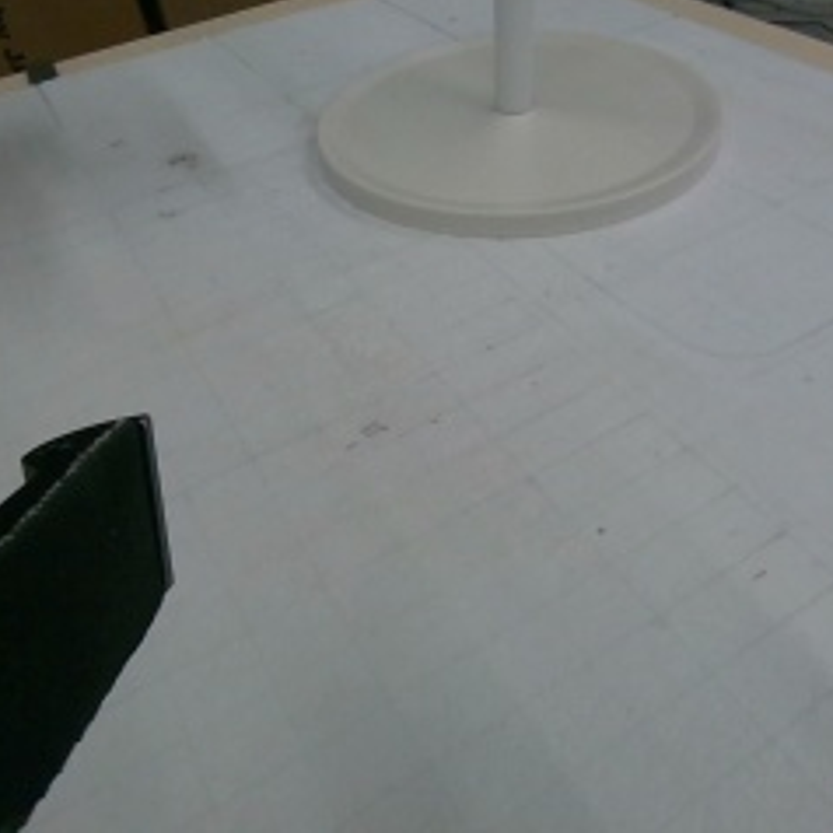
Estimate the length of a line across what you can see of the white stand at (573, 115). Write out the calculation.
True size ~ 20.2 cm
Edge pixels: (323, 115), (719, 115)
Size in the image = 719 - 323 = 396 px
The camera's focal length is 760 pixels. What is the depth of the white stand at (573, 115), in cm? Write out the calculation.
Depth = focal length * true size / size in the image = 760 * 20.2 / 396 = 38.8 cm
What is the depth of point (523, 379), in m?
0.27
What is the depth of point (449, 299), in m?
0.30
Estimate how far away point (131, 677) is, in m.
0.20
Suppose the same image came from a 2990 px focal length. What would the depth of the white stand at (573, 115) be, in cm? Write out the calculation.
Depth = focal length * true size / size in the image = 2990 * 20.2 / 396 = 152.5 cm
